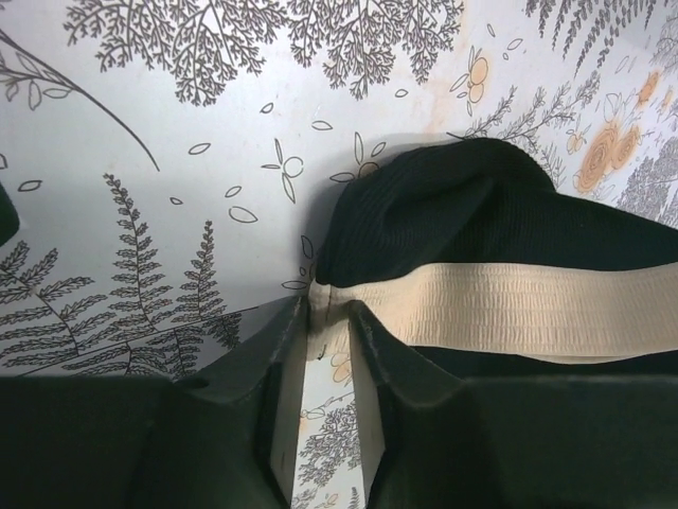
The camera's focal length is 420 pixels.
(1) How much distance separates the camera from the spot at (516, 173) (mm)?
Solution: 179mm
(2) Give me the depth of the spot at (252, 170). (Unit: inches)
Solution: 5in
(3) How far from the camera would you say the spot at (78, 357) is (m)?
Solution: 0.11m
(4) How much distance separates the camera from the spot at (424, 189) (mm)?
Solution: 151mm
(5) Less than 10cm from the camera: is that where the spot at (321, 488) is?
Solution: no
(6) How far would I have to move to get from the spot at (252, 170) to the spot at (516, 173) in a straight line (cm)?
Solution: 12cm
